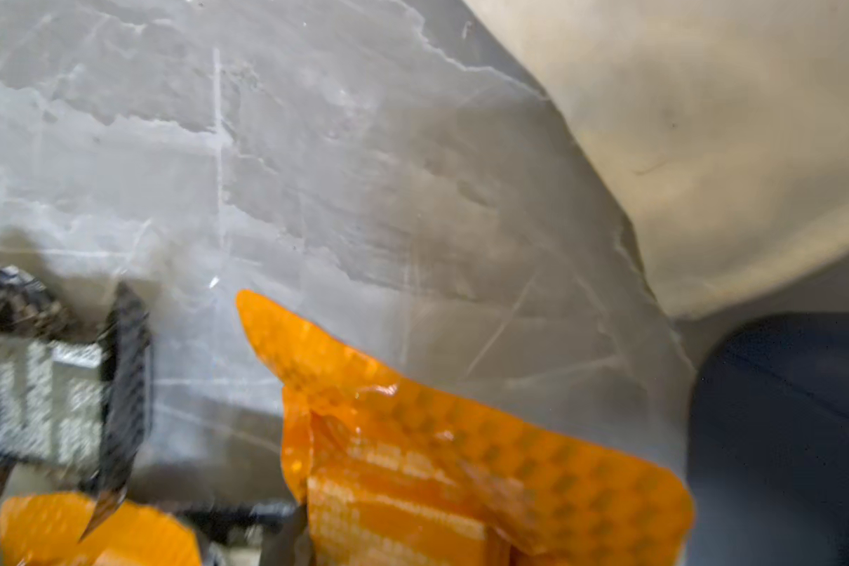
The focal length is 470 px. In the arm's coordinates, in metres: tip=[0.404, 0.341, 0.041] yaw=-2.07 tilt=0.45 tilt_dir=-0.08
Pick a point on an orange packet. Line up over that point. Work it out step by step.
Orange packet: at (443, 496)
Going straight down, the gripper lands at: (400, 530)
Error right in the image ~ 0.011 m
Error up in the image ~ 0.023 m
Image right, in the arm's axes = (cos(yaw), sin(yaw)) = (cos(-2.07), sin(-2.07)) = (-0.479, -0.878)
Image up, in the arm's axes = (-sin(yaw), cos(yaw)) = (0.878, -0.479)
Move = error right * image right + error up * image up = 0.011 * (-0.479, -0.878) + 0.023 * (0.878, -0.479) = (0.015, -0.021) m
Target = tip + move = (0.404, 0.341) + (0.015, -0.021) = (0.419, 0.320) m
Distance to move = sqrt(0.015**2 + (-0.021)**2) = 0.026 m
Lined up to begin with (within 0.02 m)? 0.026 >= 0.02, so no
